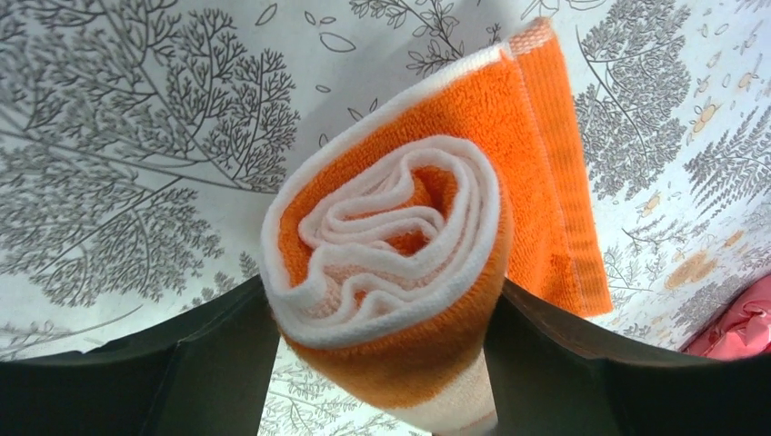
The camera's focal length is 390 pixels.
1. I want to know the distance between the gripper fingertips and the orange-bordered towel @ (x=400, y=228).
43mm
